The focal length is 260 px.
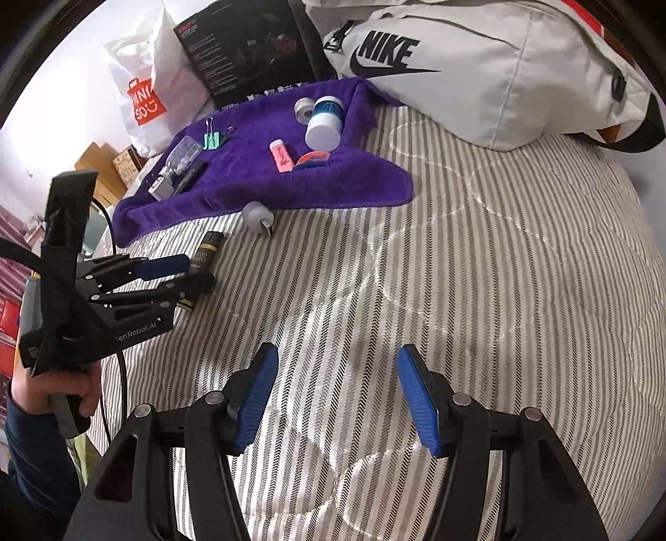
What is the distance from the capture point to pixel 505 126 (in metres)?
0.167

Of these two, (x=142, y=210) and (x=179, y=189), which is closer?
(x=142, y=210)

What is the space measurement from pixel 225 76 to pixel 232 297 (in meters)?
0.407

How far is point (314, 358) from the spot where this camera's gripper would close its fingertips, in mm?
35

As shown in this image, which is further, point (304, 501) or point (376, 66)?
point (376, 66)

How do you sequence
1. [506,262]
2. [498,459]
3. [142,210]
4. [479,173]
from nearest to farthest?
[498,459] < [506,262] < [479,173] < [142,210]

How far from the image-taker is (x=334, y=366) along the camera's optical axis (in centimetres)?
15.3

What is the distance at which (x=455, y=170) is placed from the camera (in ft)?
0.648

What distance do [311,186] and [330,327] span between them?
0.351 feet

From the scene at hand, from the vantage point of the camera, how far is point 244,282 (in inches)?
7.76

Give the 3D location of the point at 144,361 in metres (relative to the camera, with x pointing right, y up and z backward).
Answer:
(-0.191, -0.077, -0.190)

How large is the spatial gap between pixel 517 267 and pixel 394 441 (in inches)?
5.55

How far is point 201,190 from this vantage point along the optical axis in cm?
21.2

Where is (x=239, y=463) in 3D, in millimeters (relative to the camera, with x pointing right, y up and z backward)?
(-68, -125, -135)

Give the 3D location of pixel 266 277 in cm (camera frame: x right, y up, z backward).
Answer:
(-5.6, 0.4, -19.4)

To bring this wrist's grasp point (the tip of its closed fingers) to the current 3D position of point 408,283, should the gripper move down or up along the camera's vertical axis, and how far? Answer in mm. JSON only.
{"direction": "up", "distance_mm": 36}

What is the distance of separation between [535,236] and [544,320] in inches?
2.66

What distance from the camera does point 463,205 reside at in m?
0.180

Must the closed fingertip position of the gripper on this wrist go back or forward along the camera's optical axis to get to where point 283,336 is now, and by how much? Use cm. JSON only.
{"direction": "forward", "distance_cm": 4.0}

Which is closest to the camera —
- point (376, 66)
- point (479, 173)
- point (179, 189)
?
point (479, 173)

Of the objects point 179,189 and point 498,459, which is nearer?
point 498,459

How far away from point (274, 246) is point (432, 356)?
0.146 m

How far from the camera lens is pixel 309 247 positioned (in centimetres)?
19.7

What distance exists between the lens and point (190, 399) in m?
0.163

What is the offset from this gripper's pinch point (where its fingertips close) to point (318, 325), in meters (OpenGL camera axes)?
(-0.014, 0.008, -0.038)

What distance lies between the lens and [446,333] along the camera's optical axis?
0.145 metres

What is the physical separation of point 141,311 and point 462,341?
0.202 meters
